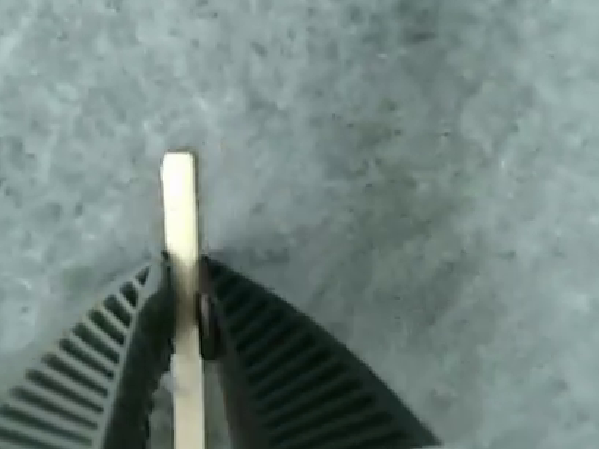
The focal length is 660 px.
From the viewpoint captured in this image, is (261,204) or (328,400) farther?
(261,204)

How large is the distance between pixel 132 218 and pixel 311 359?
44mm

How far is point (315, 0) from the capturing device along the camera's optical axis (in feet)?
0.41

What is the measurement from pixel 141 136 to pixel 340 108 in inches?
1.58

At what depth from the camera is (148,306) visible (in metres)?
0.11

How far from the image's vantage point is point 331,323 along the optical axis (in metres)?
0.14

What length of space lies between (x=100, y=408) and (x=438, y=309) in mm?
85

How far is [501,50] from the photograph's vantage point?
144 mm

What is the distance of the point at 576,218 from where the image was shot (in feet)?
0.53

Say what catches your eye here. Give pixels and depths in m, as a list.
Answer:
- pale wooden chopstick (177, 211): 0.122 m
- fuzzy grey desk (481, 21): 0.141 m

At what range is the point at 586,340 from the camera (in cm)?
16.9

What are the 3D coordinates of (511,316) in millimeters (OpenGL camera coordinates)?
(49, -21, -159)

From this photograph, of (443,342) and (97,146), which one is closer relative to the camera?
(97,146)

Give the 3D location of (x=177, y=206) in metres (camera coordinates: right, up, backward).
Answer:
(-0.023, 0.003, -0.122)

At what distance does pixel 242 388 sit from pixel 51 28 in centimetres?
6.8

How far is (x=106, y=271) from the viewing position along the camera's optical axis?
0.12m

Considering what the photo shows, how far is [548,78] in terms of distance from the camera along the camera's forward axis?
0.491ft

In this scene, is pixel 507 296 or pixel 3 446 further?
pixel 507 296
